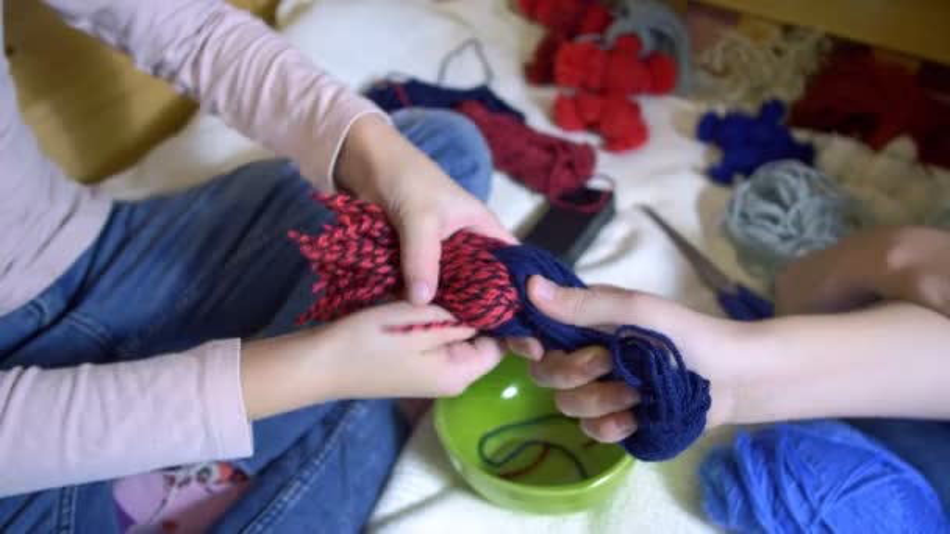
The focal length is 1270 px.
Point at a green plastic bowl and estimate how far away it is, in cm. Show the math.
Pixel: (532, 462)
Edges: (441, 398), (608, 495)
Apparent size = √((608 - 441)² + (495 - 398)²) = 193 px
Real size ≈ 13.8 cm
Distance from the camera = focal length · real size / apparent size = 1270 · 13.8 / 193 = 90.8 cm
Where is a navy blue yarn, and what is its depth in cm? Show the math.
Pixel: (630, 356)
Edges: (496, 250), (699, 434)
Apparent size = √((699 - 496)² + (434 - 250)²) = 274 px
Real size ≈ 16.1 cm
Distance from the camera = focal length · real size / apparent size = 1270 · 16.1 / 274 = 74.6 cm
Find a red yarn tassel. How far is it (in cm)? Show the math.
Pixel: (378, 277)
Edges: (288, 234), (517, 295)
Apparent size = √((517 - 288)² + (295 - 234)²) = 237 px
Real size ≈ 14.6 cm
Distance from the camera = focal length · real size / apparent size = 1270 · 14.6 / 237 = 78.2 cm
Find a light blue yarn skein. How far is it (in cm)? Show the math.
Pixel: (788, 216)
Edges: (725, 231), (853, 199)
Apparent size = √((853 - 725)² + (231 - 199)²) = 132 px
Real size ≈ 11.0 cm
Distance from the camera = focal length · real size / apparent size = 1270 · 11.0 / 132 = 105.8 cm
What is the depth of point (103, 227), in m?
0.924
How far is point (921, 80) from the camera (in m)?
1.161
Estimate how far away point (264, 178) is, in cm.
96.8
